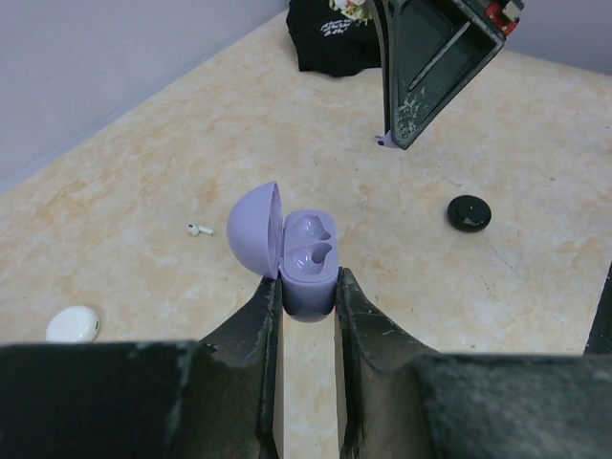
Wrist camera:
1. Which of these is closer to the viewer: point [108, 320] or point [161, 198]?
point [108, 320]
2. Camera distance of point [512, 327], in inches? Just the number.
14.3
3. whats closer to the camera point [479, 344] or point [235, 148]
point [479, 344]
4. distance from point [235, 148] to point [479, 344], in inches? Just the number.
15.9
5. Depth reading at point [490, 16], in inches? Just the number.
8.2
